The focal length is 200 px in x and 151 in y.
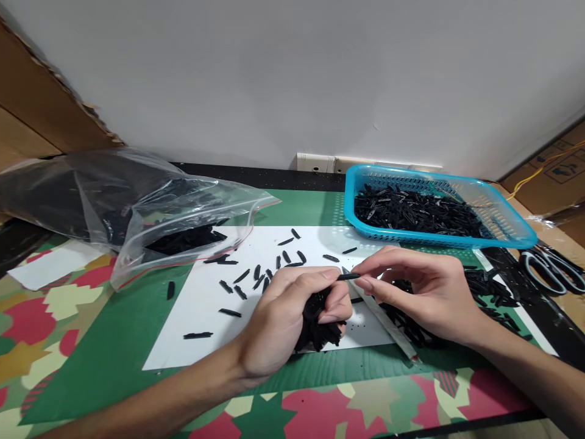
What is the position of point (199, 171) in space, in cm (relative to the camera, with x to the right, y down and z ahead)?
(-18.4, -13.2, 45.8)

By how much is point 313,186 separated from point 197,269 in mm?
268

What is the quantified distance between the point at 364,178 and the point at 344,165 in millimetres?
83

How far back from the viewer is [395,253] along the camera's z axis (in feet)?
0.53

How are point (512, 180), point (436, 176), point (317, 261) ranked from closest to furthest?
1. point (317, 261)
2. point (436, 176)
3. point (512, 180)

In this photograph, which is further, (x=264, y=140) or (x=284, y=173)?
(x=284, y=173)

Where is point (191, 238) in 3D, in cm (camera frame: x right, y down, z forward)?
(-12.8, 3.2, 29.5)

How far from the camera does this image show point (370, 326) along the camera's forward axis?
8.44 inches

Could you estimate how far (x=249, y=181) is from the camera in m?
0.42

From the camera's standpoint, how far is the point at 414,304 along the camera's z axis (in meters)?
0.14

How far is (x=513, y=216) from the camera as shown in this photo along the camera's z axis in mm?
251

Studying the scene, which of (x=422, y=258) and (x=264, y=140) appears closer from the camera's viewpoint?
(x=422, y=258)

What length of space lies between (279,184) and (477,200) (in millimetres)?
408

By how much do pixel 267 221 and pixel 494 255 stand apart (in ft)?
1.31

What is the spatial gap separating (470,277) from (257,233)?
0.33 m

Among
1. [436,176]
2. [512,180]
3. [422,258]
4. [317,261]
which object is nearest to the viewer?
[422,258]

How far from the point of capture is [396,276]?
20.0 centimetres

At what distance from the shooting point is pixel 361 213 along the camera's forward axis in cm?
31.2

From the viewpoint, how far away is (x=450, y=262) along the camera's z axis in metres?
0.14

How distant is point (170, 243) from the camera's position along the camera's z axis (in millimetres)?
292

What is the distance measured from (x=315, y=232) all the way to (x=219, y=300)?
0.545ft

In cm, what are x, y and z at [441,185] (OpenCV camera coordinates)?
(30.8, -9.5, 34.9)

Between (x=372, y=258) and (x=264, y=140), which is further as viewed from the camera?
(x=264, y=140)
